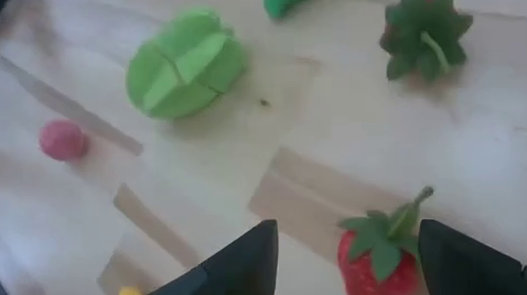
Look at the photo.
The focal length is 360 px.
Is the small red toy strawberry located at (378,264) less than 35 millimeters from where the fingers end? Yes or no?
Yes.
